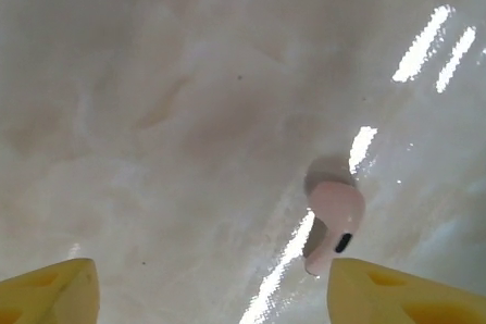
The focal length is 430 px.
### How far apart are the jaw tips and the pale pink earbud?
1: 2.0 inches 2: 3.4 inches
1

